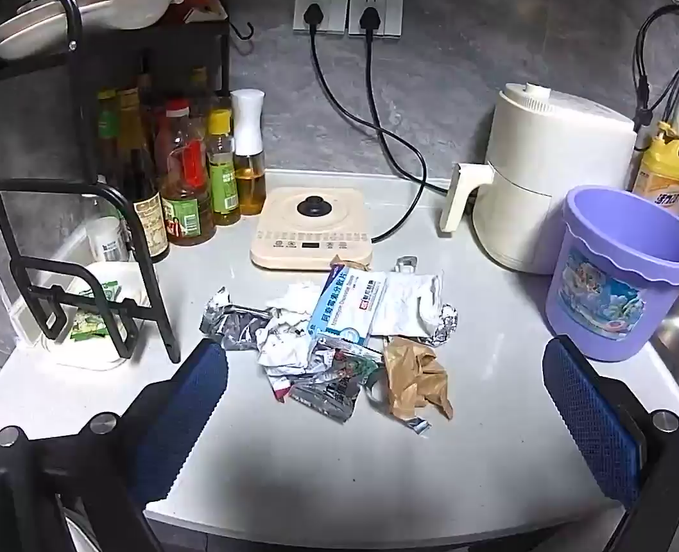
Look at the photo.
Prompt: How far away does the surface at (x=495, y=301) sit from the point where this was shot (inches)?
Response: 19.7 inches

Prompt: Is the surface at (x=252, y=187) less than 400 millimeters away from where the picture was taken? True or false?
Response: false

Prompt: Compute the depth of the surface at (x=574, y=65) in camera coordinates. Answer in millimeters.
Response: 542 millimeters

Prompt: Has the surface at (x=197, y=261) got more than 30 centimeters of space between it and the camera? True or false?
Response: true

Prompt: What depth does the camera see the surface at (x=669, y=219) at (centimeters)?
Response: 37.9 centimeters

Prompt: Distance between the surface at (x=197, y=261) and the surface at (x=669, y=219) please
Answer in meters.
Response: 0.660 meters

